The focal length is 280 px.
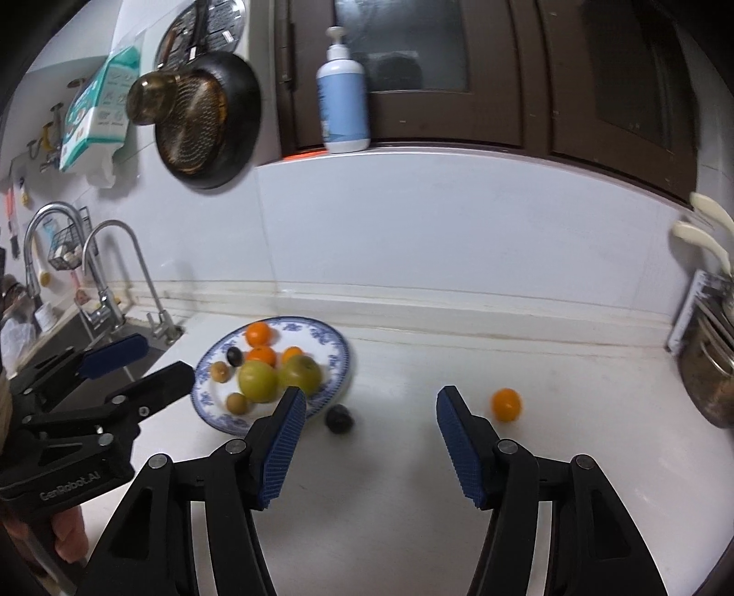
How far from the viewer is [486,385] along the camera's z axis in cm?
31.3

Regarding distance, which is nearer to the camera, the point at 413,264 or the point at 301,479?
the point at 301,479

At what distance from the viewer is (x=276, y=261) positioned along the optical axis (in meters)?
0.419

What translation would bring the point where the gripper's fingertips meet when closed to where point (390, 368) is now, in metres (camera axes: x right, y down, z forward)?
(0.022, 0.032, 0.222)

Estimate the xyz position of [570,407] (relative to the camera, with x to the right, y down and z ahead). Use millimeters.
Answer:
(239, 112, 264)

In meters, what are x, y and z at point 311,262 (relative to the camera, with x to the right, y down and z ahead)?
(-0.088, -0.076, 0.407)

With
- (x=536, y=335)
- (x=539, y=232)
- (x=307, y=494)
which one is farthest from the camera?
(x=536, y=335)

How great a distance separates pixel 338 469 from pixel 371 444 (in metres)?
0.043

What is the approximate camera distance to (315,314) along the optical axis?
437mm

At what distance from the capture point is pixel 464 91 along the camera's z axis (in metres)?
0.284

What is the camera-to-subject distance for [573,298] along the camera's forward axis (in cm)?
33.9

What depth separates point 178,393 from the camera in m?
0.111

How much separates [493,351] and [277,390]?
0.285m

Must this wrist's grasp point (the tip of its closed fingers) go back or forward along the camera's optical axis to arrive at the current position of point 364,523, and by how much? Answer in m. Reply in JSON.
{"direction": "forward", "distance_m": 0.060}

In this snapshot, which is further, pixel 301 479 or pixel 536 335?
pixel 536 335

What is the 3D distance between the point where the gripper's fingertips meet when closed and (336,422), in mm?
155

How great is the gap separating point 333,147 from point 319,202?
7.8 cm

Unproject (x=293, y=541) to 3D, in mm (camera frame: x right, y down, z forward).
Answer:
(-65, 189, 173)

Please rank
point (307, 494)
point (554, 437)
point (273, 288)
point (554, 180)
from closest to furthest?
point (307, 494) → point (554, 437) → point (554, 180) → point (273, 288)

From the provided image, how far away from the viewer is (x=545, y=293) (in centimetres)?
34.8

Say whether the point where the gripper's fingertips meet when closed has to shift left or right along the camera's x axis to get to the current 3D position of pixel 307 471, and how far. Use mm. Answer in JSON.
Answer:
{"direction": "left", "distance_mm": 62}

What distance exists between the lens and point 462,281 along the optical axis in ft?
1.218

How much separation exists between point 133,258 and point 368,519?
72.5cm

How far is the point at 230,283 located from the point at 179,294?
0.502 feet

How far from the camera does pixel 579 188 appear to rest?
25.8cm

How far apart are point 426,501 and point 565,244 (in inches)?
13.62

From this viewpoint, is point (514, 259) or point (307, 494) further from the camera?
point (514, 259)
